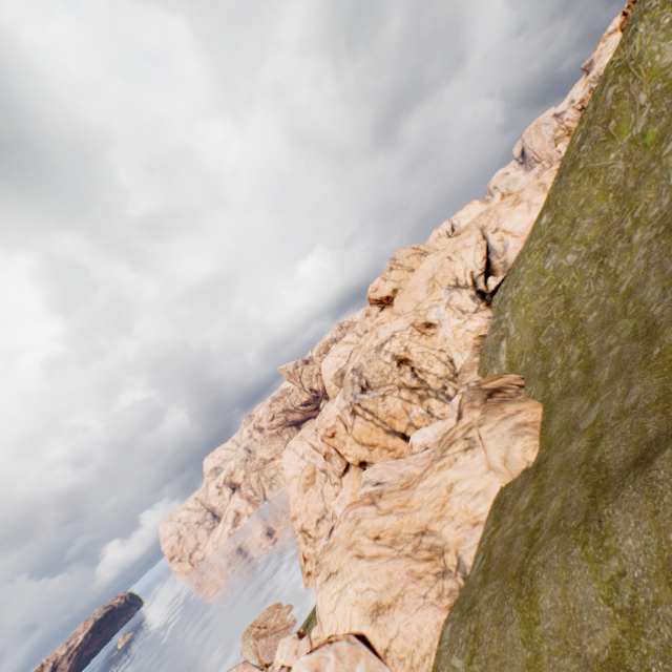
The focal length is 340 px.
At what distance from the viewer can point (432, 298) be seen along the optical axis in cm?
4719

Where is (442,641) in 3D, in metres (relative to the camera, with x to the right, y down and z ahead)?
(4.31, 12.35, 13.60)

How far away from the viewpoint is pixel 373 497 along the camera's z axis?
79.9 ft

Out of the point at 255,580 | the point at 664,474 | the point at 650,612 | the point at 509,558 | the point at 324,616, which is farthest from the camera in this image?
the point at 255,580

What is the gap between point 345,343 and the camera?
74812 millimetres

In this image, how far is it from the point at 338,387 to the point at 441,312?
26.4 m

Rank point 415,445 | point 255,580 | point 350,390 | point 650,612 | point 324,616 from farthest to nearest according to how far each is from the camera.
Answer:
point 255,580, point 350,390, point 415,445, point 324,616, point 650,612

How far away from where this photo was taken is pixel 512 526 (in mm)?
13586

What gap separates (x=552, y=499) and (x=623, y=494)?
4448 millimetres

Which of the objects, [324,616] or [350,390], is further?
[350,390]

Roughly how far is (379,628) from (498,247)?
40.9m

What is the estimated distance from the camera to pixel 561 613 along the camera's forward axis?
8.58 metres

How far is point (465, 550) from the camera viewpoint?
52.9 feet

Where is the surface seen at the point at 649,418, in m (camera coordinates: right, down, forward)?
(9.02, 2.37, 9.67)

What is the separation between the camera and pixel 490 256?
43.1 meters

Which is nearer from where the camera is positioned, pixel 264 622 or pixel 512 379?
pixel 512 379

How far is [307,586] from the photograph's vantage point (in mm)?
56312

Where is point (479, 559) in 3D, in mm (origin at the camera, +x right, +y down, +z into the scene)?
(6335, 9862, 14852)

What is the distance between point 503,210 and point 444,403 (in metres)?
25.1

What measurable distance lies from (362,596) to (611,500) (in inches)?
533

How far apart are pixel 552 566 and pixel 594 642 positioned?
2.26 m

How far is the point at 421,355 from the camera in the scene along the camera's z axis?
42.2 m

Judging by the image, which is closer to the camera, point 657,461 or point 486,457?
point 657,461
